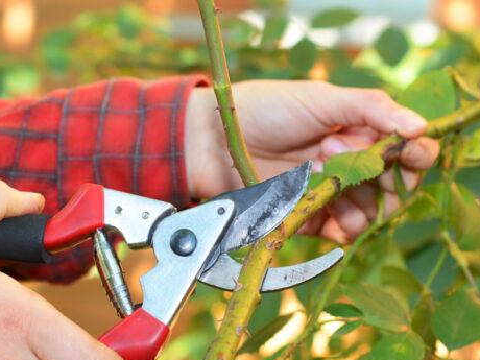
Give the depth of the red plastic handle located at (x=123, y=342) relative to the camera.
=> 63.6 cm
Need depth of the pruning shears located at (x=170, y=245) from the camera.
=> 65.8 cm
